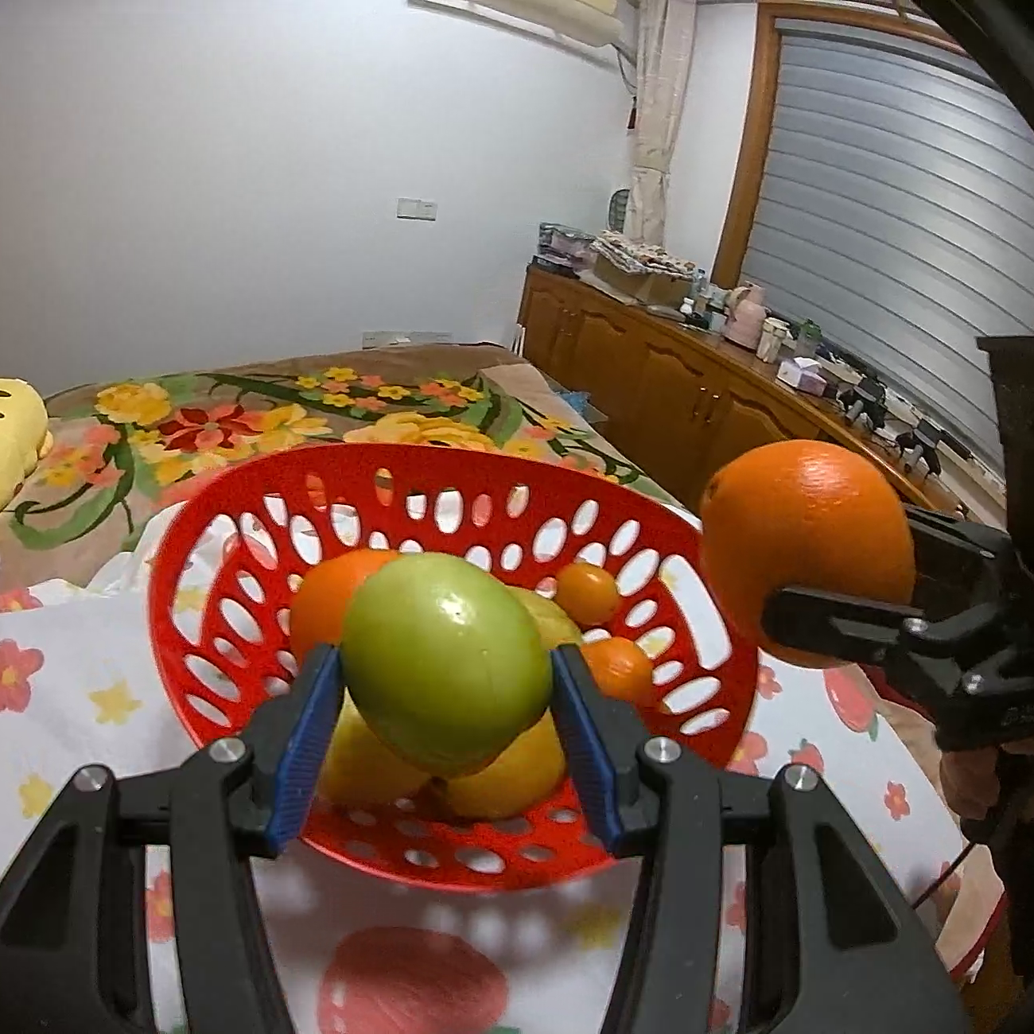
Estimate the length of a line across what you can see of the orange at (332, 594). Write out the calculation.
Physical span ~ 5.6 cm
Endpoints: (292, 649), (366, 549)
Span in pixels = sqrt((366 - 292)**2 + (649 - 549)**2) = 124 px
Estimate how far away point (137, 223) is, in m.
1.28
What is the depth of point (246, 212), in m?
1.46
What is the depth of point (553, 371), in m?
2.11
